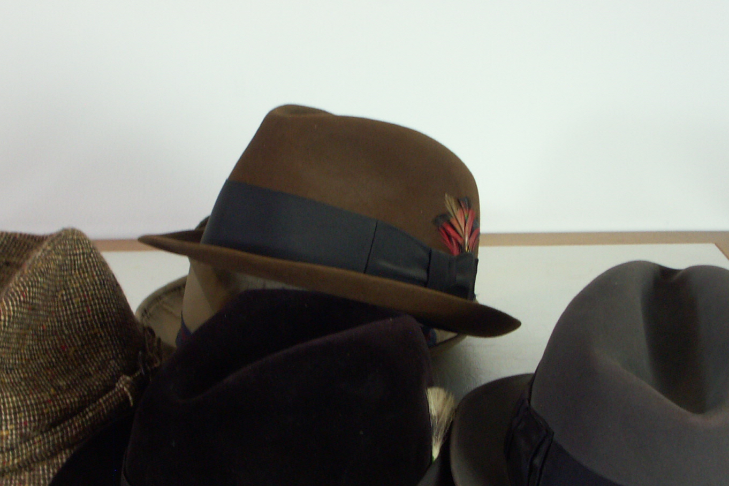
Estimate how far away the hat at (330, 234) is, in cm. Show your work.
Edges: (141, 238), (478, 243)
Actual span ≈ 24.6 cm
Span in the image = √((478 − 141)² + (243 − 238)²) = 337 px
Focal length ≈ 1130 px
Depth = focal length × actual span ÷ span in the image = 1130 × 24.6 ÷ 337 = 82.5 cm
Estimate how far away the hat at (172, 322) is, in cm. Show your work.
Edges: (152, 330), (451, 332)
Actual span ≈ 24.8 cm
Span in the image = √((451 − 152)² + (332 − 330)²) = 299 px
Depth = focal length × actual span ÷ span in the image = 1130 × 24.8 ÷ 299 = 93.7 cm
